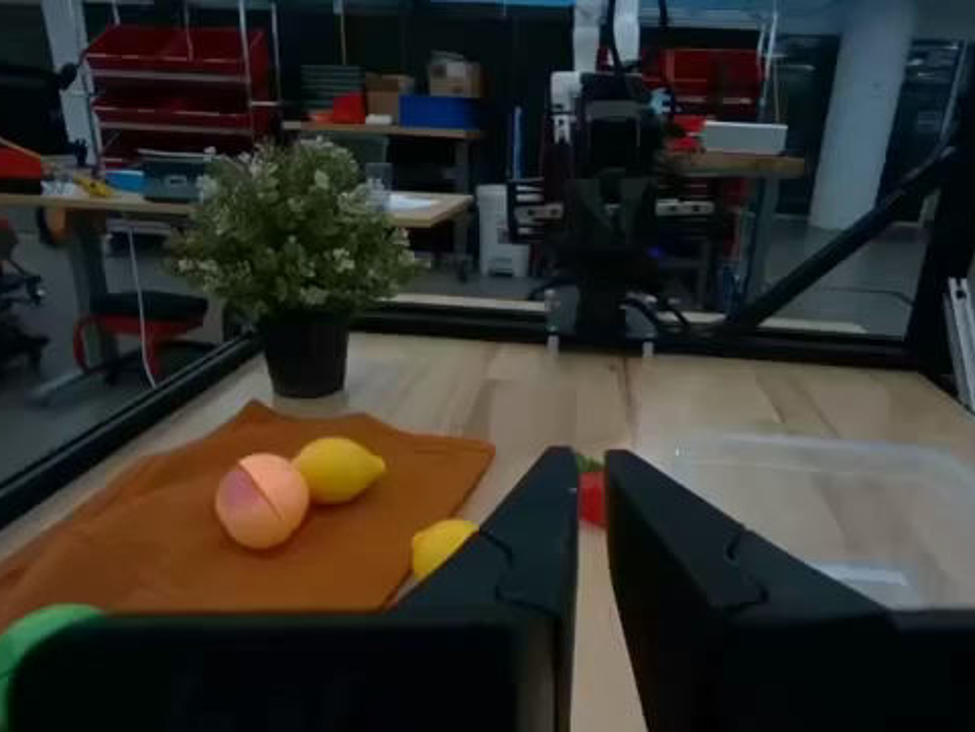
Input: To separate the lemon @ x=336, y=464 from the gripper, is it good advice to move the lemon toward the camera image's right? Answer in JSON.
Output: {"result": "no"}
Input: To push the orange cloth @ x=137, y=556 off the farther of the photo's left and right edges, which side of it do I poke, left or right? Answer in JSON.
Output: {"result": "left"}
